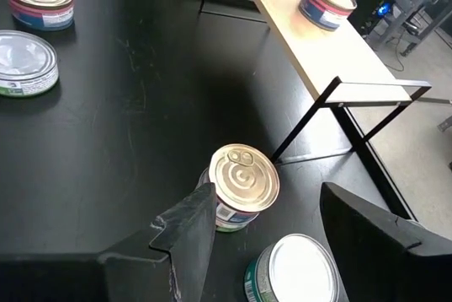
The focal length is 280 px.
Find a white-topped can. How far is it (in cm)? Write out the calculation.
Position in the image: (241, 171)
Opposite edges: (223, 146), (254, 218)
Apparent span = √((254 - 223)² + (218 - 146)²) = 78 px
Physical span ≈ 9.0 cm
Depth = focal length × physical span / apparent span = 280 × 9.0 / 78 = 32.3 cm
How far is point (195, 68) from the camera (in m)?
0.498
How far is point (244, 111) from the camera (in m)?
0.484
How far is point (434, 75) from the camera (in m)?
3.309
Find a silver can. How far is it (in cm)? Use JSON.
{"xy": [18, 57], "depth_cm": 33.2}
